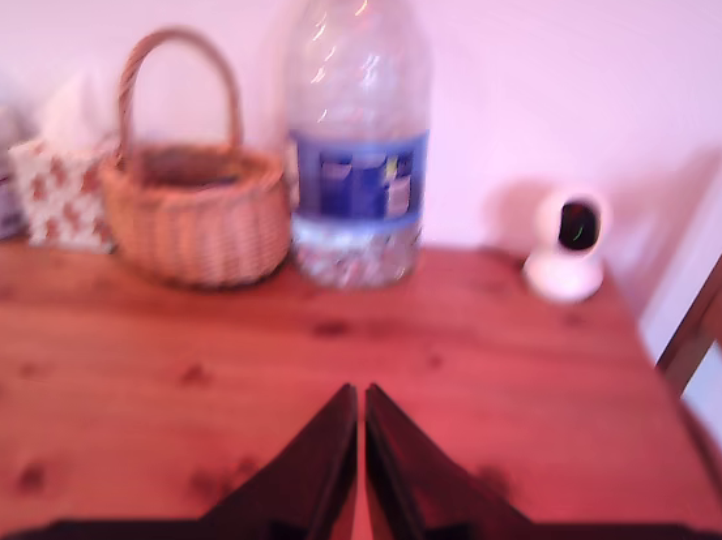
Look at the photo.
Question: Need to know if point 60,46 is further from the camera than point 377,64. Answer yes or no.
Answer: Yes.

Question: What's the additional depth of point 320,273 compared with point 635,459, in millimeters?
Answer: About 226 mm further away.

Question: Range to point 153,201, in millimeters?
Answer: That's 596 mm.

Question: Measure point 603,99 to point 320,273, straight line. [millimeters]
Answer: Just about 365 mm.

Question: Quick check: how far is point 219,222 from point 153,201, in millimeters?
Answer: I get 68 mm.

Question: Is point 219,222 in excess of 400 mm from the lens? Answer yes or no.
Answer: Yes.

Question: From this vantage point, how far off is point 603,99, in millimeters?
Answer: Depth: 655 mm.

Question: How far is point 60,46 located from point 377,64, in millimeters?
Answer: The distance is about 417 mm.

